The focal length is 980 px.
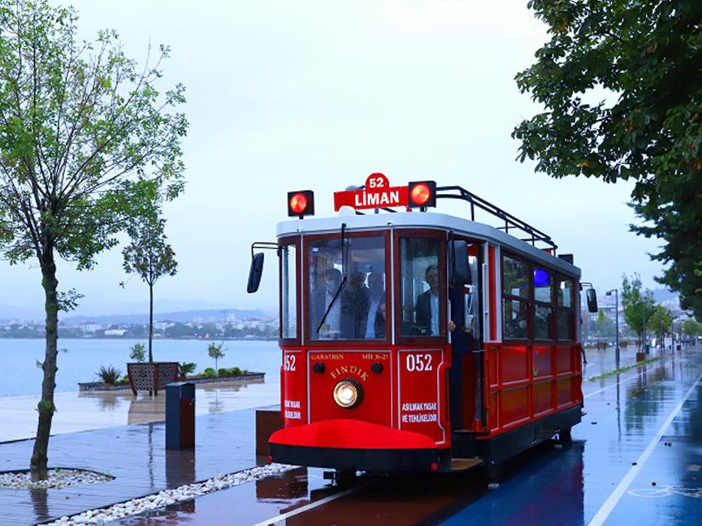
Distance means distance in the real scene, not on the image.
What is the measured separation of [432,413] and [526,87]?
5198 mm

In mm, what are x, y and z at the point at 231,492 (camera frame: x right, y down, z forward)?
(-1408, 2697, 11595)

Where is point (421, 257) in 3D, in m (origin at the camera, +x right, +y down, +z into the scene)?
(0.79, -0.06, 11.02)

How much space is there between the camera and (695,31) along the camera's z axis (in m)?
11.3

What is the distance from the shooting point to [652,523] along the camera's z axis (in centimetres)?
964

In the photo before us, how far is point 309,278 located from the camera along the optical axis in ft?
36.9

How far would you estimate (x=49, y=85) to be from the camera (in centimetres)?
1257

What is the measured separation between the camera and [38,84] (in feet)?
41.3

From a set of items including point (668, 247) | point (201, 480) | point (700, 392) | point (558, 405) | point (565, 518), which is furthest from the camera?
point (668, 247)

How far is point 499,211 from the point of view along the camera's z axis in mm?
13359

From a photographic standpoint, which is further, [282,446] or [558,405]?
[558,405]

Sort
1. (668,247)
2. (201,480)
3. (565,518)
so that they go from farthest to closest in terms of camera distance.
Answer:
(668,247), (201,480), (565,518)

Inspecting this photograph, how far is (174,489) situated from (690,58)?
25.9ft

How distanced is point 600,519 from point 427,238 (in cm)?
349

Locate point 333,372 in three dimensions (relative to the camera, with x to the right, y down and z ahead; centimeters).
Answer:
(-19, 123, 1099)

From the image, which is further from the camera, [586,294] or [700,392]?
[700,392]

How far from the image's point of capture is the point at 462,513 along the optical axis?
33.6 feet

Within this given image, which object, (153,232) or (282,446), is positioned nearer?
(282,446)

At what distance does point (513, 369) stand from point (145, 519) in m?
5.17

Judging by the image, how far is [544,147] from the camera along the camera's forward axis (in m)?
13.2

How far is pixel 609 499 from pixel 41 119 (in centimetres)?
812

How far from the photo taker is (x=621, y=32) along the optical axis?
42.4ft

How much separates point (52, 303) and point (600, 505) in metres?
7.18
